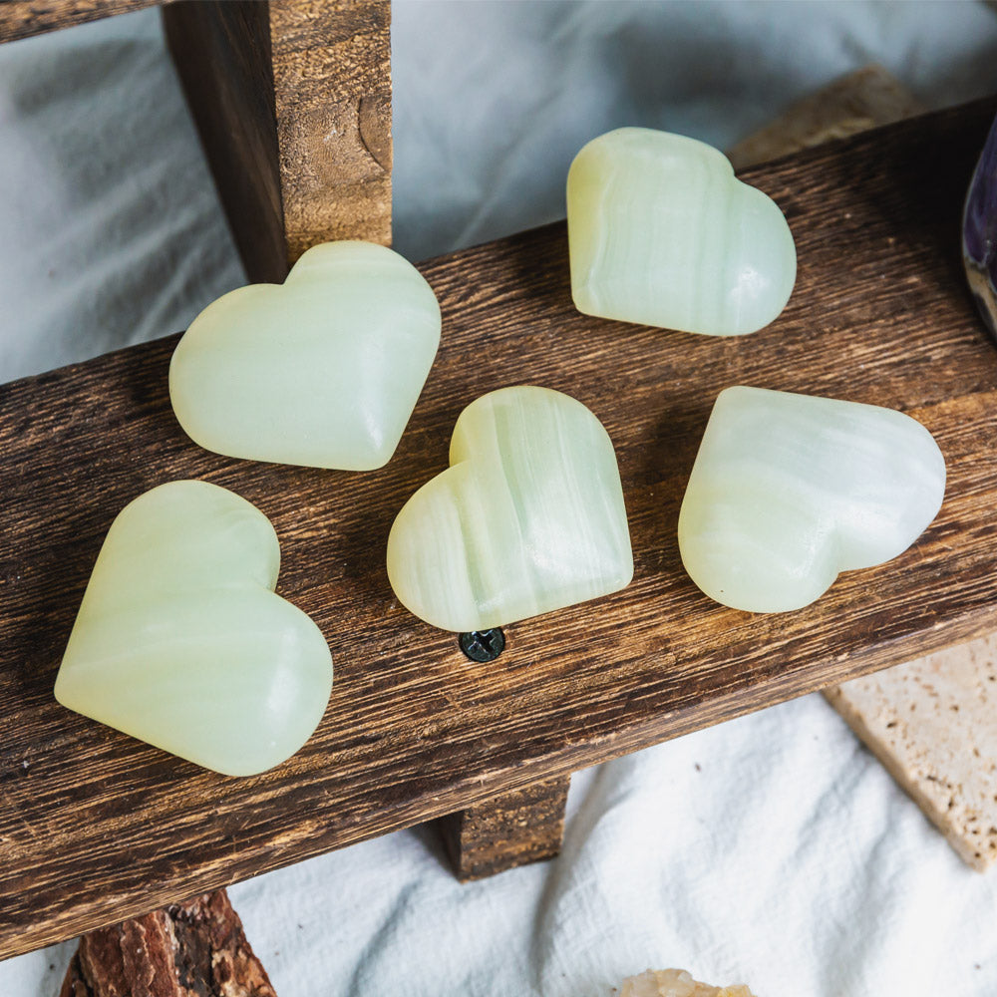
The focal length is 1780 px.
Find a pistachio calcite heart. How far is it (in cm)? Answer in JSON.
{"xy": [196, 634], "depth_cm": 33.9}
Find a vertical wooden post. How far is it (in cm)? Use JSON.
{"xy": [507, 830], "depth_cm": 41.9}
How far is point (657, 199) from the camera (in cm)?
37.5
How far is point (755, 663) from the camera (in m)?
0.362
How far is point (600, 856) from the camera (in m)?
0.441
